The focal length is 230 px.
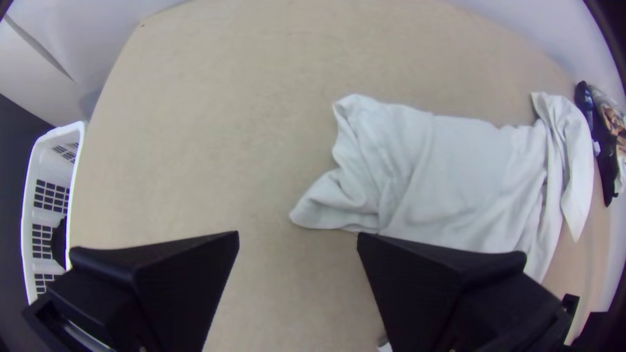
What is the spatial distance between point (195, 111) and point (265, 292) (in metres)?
0.181

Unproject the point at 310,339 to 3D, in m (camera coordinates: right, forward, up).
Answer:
(0.010, 0.148, -0.128)

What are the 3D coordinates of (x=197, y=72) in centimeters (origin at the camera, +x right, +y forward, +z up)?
(-11.2, 21.6, 12.2)

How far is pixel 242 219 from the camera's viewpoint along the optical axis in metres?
0.175

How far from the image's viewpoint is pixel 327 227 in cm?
16.6

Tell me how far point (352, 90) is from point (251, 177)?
120 mm

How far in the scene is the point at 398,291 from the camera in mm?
70

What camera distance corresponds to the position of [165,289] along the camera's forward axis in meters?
0.052

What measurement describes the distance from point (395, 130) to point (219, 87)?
17.2 cm

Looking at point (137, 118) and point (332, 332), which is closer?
point (332, 332)

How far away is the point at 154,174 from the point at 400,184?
0.723 ft

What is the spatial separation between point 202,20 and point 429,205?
0.355 metres

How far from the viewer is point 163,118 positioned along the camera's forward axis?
0.678 feet

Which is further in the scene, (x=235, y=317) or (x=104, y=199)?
(x=104, y=199)

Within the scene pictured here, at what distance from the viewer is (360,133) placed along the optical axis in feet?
0.521

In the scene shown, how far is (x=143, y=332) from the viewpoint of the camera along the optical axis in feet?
0.128

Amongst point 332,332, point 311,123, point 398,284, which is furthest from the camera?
point 311,123

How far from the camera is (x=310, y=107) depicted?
0.629 feet

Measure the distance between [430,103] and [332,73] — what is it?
0.102 meters

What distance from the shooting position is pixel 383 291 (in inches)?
3.14

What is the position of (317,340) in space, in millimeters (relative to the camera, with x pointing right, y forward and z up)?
(16, 147, -129)

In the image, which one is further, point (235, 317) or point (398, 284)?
point (235, 317)

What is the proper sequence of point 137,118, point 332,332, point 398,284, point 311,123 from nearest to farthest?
point 398,284 < point 332,332 < point 311,123 < point 137,118
